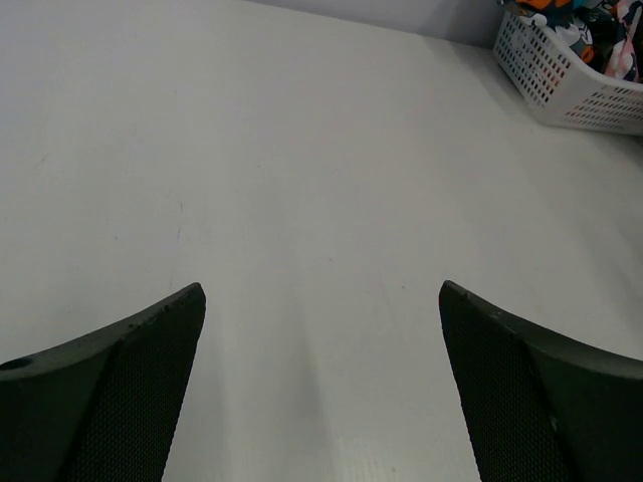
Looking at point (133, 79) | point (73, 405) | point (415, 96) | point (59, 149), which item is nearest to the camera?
point (73, 405)

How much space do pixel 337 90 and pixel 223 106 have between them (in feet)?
0.484

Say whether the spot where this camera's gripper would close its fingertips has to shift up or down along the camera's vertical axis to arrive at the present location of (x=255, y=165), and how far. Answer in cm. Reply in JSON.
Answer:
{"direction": "up", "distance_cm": 8.8}

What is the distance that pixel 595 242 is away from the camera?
0.458m

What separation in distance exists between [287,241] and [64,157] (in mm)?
192

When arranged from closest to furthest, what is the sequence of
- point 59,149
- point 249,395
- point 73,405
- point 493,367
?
point 73,405 < point 493,367 < point 249,395 < point 59,149

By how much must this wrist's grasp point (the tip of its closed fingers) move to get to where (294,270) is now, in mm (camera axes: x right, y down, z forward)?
(-22, 7, 168)

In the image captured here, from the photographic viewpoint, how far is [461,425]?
28.5 cm

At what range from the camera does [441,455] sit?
0.269 metres

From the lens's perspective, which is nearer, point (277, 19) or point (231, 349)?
point (231, 349)

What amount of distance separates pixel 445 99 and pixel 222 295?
1.392 feet

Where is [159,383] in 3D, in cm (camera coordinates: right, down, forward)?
(-4.7, 4.0, 11.0)

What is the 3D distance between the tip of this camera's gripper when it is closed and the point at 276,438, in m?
0.146

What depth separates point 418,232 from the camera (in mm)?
383

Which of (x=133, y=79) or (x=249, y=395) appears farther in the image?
(x=133, y=79)

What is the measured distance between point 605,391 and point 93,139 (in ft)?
1.246

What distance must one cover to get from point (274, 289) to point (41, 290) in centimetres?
15.4

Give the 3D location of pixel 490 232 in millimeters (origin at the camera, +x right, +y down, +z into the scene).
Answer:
(175, -8, 414)

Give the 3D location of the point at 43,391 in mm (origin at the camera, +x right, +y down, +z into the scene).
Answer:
(-47, 26, 66)

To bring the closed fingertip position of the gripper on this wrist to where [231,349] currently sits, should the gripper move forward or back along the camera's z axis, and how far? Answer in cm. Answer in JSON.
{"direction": "forward", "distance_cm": 11.9}

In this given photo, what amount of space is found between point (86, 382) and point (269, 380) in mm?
198

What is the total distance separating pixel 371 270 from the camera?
1.115 feet

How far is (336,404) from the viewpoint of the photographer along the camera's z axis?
26.8 cm

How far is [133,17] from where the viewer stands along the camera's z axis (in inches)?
17.56

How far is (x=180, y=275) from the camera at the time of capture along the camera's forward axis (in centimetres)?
28.8

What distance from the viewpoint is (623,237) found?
0.479m

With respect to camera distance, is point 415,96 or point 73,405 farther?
point 415,96
